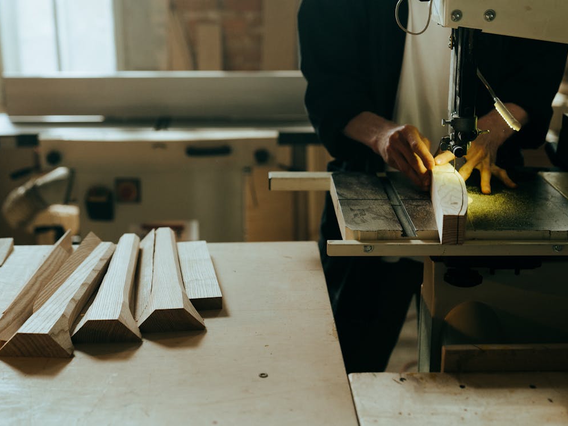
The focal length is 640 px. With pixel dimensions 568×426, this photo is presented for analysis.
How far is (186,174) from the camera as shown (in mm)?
2487

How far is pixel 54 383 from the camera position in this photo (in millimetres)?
884

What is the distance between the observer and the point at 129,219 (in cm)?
250

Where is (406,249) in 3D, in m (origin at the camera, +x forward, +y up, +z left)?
(1.02, -0.06, -0.20)

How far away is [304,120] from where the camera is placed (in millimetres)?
2779

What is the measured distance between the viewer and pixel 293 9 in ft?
11.2

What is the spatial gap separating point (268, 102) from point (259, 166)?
16.6 inches

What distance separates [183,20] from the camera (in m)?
3.50

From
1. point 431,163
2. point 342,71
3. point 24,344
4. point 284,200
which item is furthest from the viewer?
point 284,200

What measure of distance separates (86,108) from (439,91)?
1.63 meters

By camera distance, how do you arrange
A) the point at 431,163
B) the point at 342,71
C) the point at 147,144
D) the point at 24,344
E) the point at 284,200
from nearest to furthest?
1. the point at 24,344
2. the point at 431,163
3. the point at 342,71
4. the point at 147,144
5. the point at 284,200

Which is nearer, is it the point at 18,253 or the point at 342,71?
the point at 18,253

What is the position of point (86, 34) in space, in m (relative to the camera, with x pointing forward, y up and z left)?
(3.65, 1.01, 1.12)

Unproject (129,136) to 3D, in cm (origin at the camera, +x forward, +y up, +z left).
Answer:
(247, 30, 59)

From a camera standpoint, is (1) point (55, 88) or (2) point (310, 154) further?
(2) point (310, 154)

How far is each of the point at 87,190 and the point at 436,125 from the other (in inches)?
56.1

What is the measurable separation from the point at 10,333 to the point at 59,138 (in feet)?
4.95

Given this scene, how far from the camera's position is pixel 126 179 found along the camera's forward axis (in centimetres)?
247

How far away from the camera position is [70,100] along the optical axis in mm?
2688

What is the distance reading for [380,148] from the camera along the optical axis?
4.47ft

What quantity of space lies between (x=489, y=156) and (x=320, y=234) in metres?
0.55

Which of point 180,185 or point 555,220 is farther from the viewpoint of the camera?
point 180,185

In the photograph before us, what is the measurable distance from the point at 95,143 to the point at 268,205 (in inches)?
41.1
